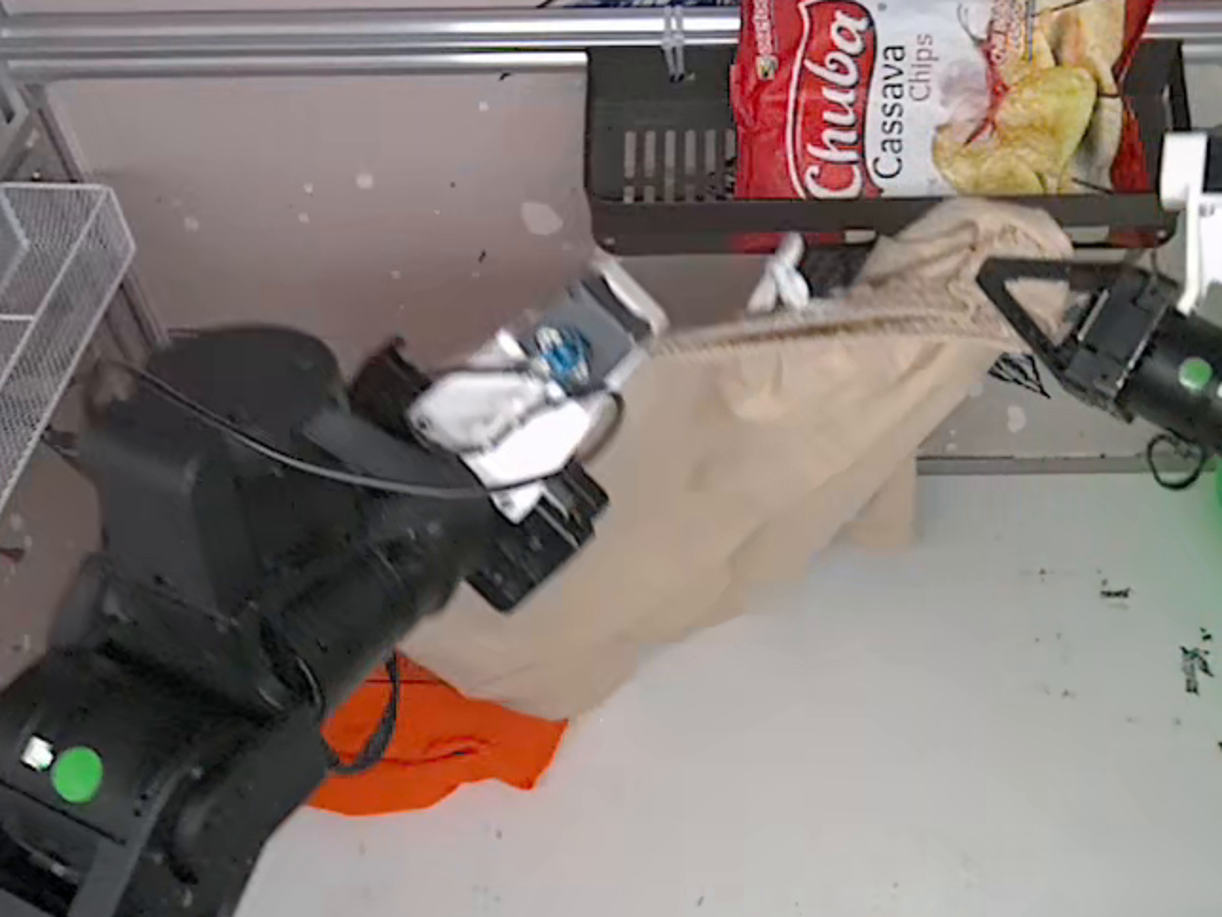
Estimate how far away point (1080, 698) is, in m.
1.080
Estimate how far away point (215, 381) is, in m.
0.394
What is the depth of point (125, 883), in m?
0.372
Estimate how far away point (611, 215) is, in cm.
93.1
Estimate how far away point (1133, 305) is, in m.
0.655
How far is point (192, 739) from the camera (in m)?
0.390
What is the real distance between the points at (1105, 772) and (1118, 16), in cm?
53.0
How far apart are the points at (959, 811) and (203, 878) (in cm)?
67.8
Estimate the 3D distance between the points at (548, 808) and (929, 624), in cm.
33.2
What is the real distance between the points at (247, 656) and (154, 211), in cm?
81.4
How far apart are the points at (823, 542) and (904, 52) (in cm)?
33.4
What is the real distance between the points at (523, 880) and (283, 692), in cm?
59.4
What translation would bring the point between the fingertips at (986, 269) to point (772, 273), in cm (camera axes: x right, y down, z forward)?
-11.2, 1.7, -6.6
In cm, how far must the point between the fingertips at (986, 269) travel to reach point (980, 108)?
21.8
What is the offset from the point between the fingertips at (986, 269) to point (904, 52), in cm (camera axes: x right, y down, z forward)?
-3.0, -17.3, 15.1
